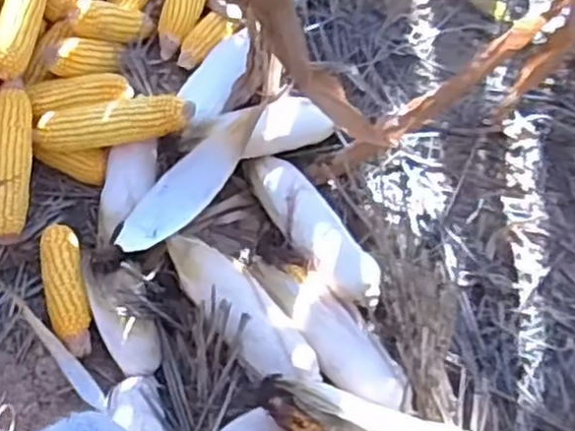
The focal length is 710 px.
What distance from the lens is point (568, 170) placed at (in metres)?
0.992

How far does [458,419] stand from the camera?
0.791 meters

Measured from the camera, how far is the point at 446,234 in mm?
889

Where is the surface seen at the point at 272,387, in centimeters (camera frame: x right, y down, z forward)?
(-1.9, 16.7, 72.5)

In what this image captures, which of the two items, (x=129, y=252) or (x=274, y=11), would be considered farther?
(x=129, y=252)

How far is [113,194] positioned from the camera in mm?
868

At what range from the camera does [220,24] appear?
3.304ft

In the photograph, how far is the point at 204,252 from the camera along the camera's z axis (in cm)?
81.2

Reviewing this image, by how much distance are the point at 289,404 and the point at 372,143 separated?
0.322 meters

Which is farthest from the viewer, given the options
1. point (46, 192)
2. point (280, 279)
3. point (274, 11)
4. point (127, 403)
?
point (46, 192)

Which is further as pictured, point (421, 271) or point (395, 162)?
point (395, 162)

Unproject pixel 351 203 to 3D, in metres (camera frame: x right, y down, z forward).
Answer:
(0.070, -0.016, 0.908)

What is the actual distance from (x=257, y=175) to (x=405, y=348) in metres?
0.266

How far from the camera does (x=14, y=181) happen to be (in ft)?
2.738

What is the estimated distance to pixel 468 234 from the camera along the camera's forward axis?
89.4 cm

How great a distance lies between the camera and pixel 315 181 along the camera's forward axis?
3.019 ft

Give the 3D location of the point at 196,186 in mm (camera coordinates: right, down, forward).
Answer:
(-110, -35, 862)

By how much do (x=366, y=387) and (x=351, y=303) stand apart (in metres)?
0.093

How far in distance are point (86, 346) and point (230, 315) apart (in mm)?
185

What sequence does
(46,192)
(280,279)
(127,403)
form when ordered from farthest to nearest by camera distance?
(46,192), (280,279), (127,403)

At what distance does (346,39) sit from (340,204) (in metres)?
0.231

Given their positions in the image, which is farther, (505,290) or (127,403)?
(505,290)

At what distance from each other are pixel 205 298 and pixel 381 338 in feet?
0.643
